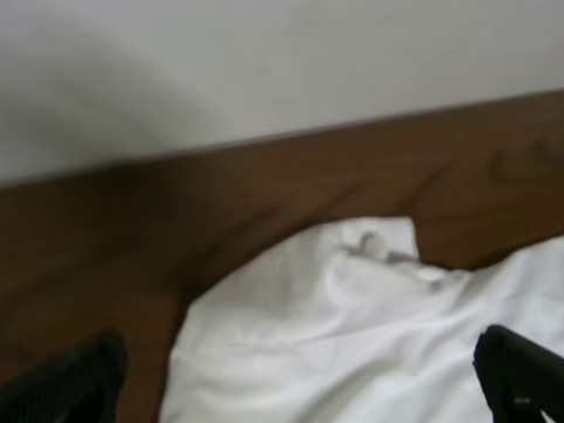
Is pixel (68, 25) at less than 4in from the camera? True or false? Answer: False.
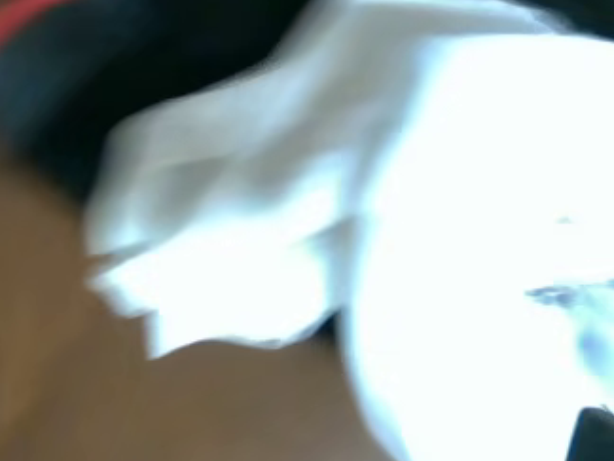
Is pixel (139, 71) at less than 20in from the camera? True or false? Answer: True.
